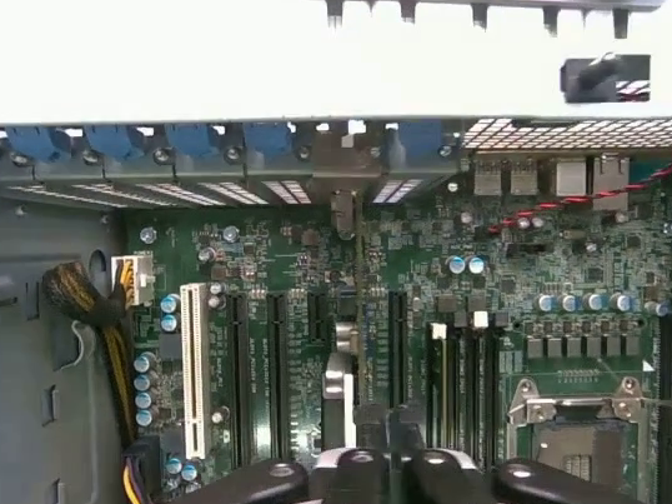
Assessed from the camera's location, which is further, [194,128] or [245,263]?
[245,263]

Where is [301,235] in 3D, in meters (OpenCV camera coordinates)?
(-0.017, -0.008, 0.253)

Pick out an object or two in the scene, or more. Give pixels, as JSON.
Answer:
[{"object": "graphics card", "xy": [359, 275]}]

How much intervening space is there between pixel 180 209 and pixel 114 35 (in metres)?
0.159

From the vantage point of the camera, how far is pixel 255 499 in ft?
0.296

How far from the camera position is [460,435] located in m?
0.251

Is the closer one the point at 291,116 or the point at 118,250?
the point at 291,116

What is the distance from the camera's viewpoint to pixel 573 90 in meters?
0.102

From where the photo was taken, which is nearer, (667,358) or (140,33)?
(140,33)

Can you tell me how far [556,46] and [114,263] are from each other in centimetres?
20.3

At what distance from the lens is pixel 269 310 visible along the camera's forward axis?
0.810 feet

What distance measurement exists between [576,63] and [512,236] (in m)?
0.159

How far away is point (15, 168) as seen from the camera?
0.479ft

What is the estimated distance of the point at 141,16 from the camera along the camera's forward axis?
102 mm

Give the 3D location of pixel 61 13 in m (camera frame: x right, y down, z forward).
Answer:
(-0.055, -0.048, 0.102)

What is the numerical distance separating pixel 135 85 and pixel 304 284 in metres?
0.162

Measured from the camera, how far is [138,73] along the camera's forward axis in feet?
0.337

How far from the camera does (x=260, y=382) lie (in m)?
0.255
